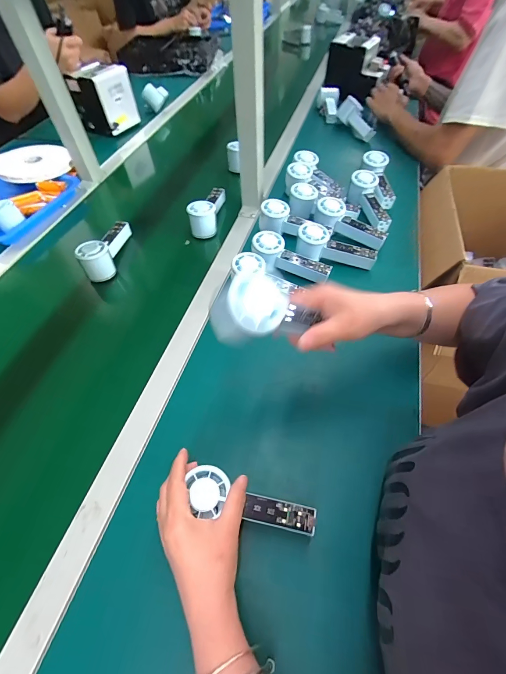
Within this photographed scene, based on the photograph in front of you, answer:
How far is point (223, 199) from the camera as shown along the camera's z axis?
29.47 inches

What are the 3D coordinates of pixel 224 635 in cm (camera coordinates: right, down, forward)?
(-2.4, 25.4, 26.5)

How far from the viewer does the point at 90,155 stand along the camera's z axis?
0.78 meters

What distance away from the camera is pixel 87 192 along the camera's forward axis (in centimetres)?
80.9

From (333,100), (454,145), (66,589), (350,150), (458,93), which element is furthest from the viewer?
(333,100)

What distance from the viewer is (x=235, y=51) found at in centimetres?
49.5

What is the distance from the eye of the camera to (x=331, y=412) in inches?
18.69

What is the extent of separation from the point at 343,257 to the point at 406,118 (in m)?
0.63

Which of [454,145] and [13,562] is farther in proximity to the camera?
[454,145]

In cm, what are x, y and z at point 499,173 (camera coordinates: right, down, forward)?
(57.9, -38.4, 73.3)

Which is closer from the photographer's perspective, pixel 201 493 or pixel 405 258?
pixel 201 493

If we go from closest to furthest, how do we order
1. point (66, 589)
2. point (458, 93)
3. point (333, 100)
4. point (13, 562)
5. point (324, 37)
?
point (66, 589)
point (13, 562)
point (458, 93)
point (333, 100)
point (324, 37)

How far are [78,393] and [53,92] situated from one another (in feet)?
2.09

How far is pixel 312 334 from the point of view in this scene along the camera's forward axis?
310 millimetres

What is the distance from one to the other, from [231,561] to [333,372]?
0.29 meters

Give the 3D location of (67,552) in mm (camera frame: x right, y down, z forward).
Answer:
(-211, 245, 355)

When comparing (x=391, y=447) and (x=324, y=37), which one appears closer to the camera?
(x=391, y=447)

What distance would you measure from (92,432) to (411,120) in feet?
3.74

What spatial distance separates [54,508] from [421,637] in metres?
0.48

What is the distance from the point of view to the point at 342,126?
100.2 cm

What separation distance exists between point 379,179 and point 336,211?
170mm

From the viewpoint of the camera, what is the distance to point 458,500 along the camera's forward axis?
24.9 cm

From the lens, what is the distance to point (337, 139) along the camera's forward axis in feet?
3.24
